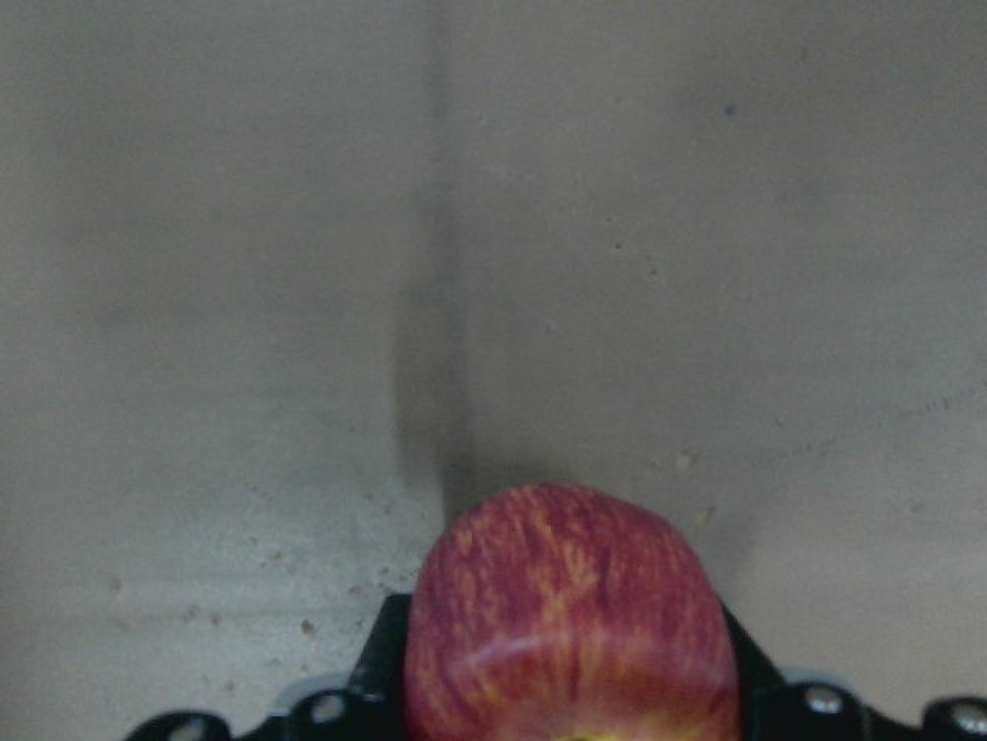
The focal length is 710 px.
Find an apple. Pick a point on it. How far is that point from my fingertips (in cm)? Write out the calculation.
Where the fingertips would meet: at (551, 633), depth ≈ 16.0 cm
Apple: at (566, 618), depth ≈ 10.4 cm
Forward = object depth − fingertip depth = 10.4 − 16.0 = -5.6 cm
Right of the fingertips ≈ -0.1 cm
Down from the fingertips ≈ -2.3 cm
Distance = √(forward² + right² + down²) = √((-5.6)² + (-0.1)² + (-2.3)²) = 6.1 cm
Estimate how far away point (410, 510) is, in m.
0.16
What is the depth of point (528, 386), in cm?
15.4
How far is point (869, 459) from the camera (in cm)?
15.6
